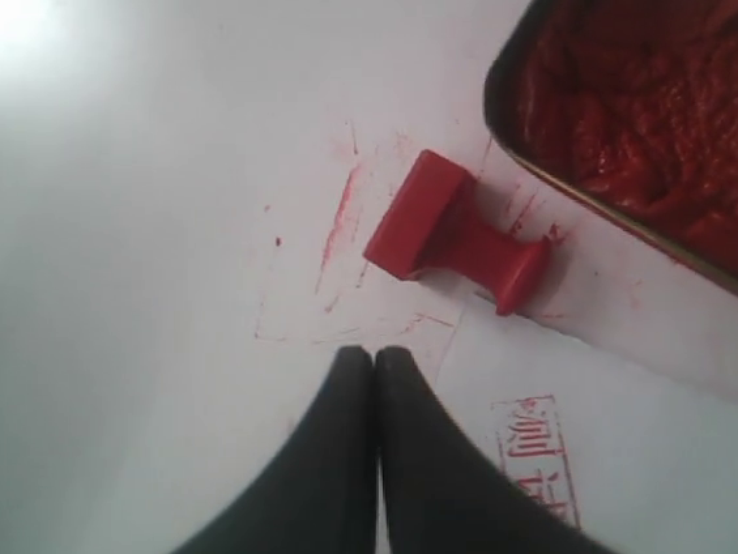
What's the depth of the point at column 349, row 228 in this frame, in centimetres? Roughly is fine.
Its depth is about 23 centimetres.

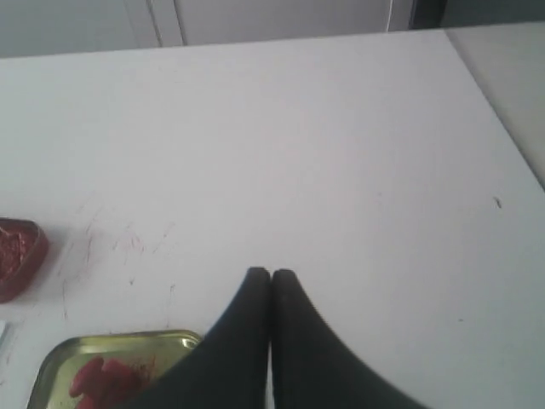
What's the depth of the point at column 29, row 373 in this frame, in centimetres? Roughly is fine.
Its depth is about 35 centimetres.

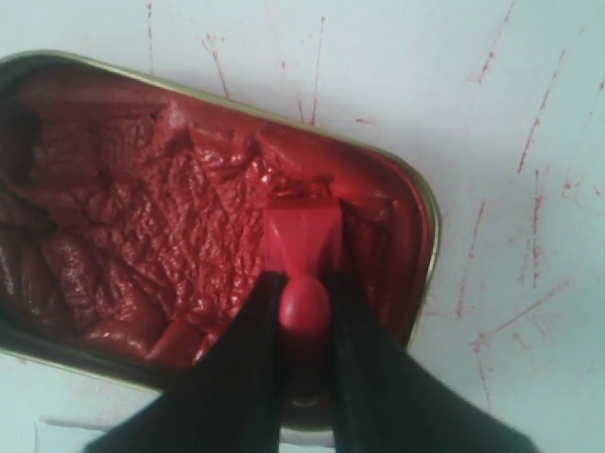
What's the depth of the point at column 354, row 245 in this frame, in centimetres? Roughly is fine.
Its depth is about 13 centimetres.

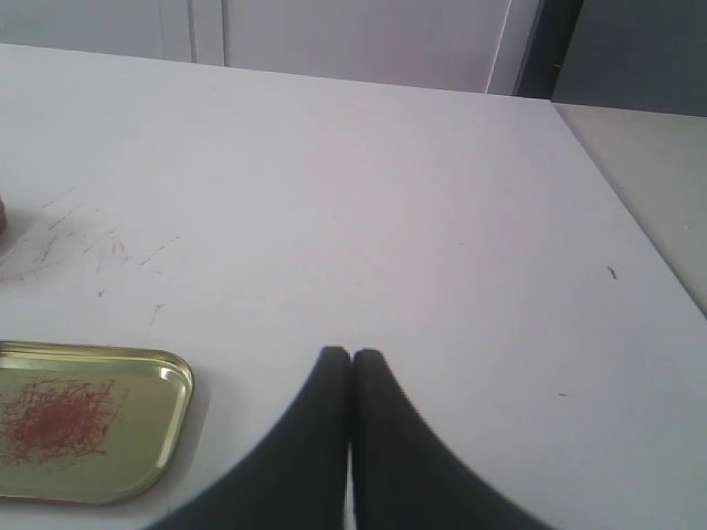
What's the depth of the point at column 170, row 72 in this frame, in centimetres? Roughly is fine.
Its depth is about 69 centimetres.

